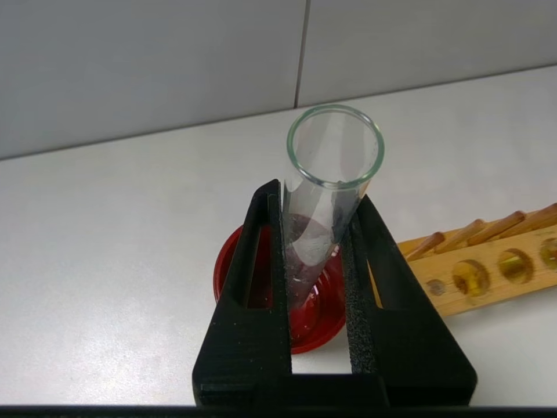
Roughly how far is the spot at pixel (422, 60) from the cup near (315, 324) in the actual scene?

about 264 millimetres

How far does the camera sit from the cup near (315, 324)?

about 249 millimetres

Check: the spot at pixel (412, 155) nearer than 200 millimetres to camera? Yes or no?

no

